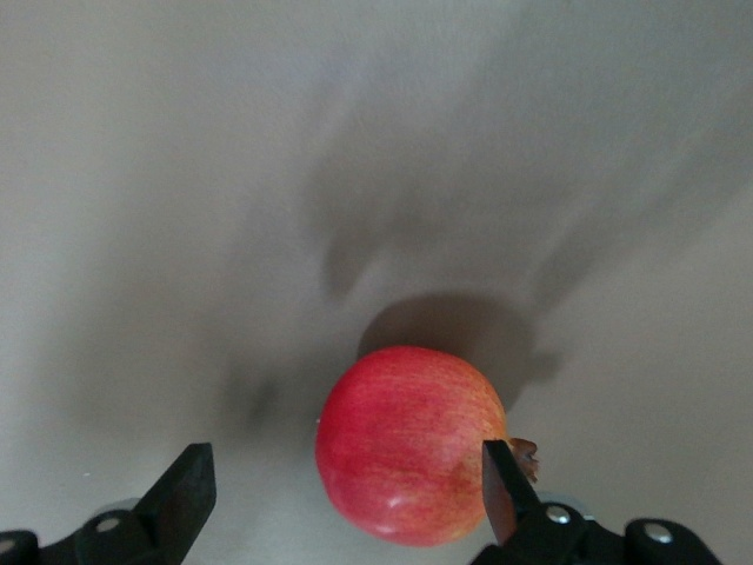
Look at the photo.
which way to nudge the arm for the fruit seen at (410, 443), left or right Looks like right.
